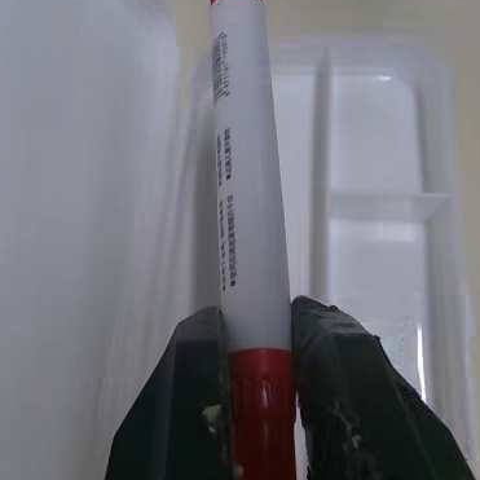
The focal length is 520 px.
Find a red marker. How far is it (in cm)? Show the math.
Location: (250, 202)
Edge pixels: (220, 263), (286, 260)
Size in the image = √((286 - 220)² + (263 - 260)²) = 66 px
Physical size ≈ 1.3 cm
Depth = focal length × physical size / size in the image = 520 × 1.3 / 66 = 10.2 cm
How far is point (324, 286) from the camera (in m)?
0.162
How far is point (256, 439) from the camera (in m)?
0.088
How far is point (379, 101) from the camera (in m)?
0.183
